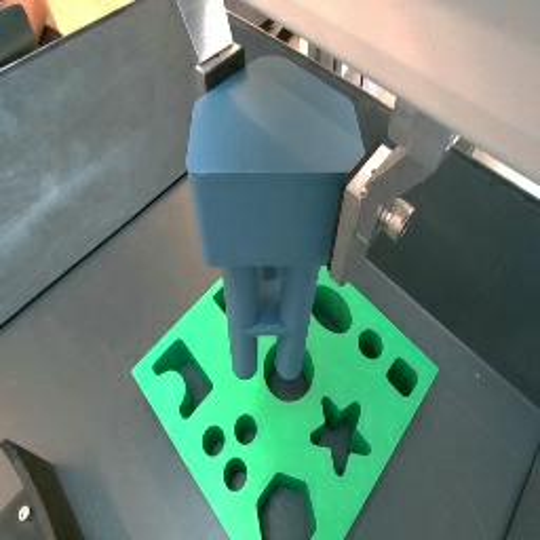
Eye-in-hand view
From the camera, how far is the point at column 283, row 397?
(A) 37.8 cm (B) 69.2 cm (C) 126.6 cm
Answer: (A) 37.8 cm
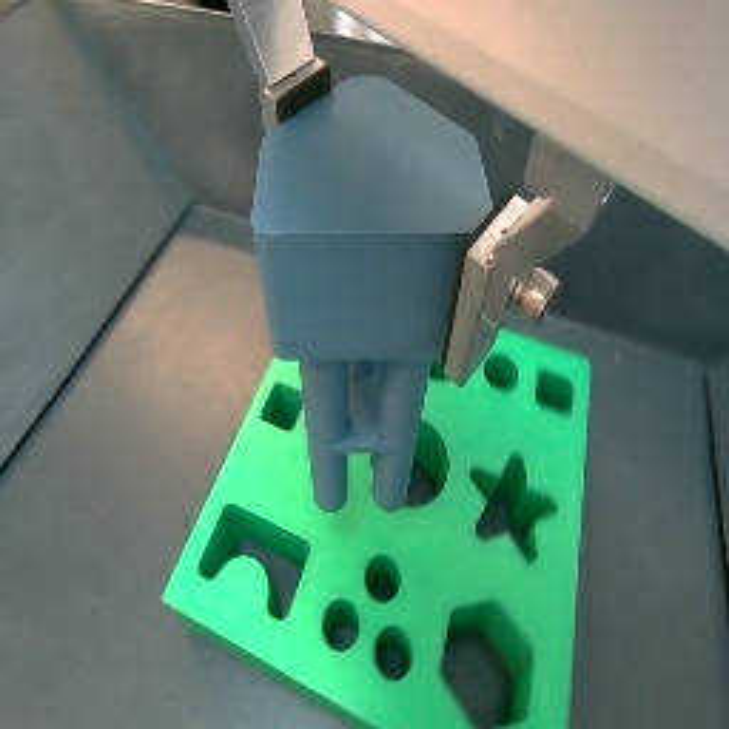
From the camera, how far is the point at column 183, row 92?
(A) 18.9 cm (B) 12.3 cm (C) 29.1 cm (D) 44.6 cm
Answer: (D) 44.6 cm
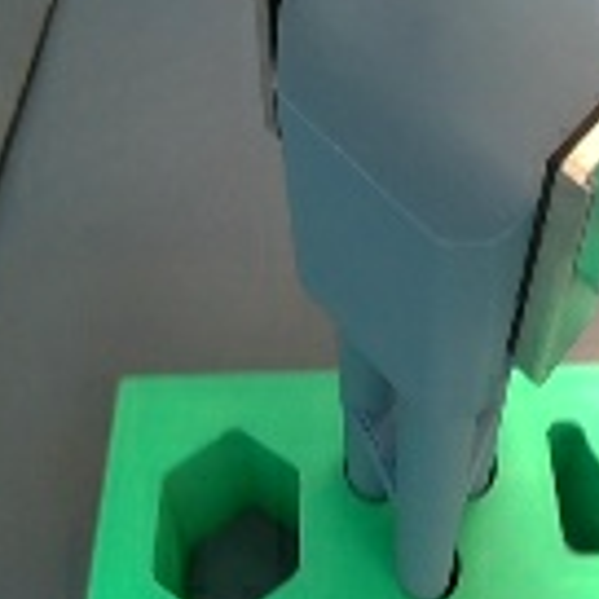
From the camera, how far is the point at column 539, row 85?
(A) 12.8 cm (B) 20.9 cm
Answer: (A) 12.8 cm
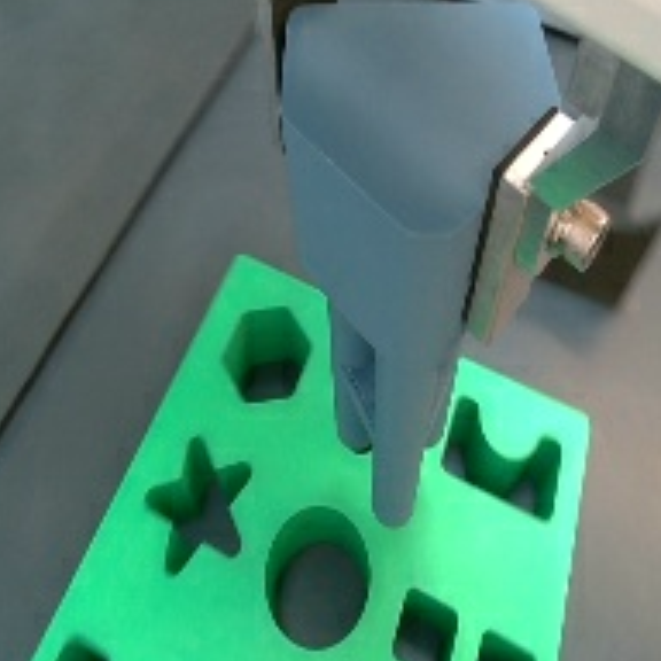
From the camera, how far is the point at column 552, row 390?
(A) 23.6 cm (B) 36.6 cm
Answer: (B) 36.6 cm
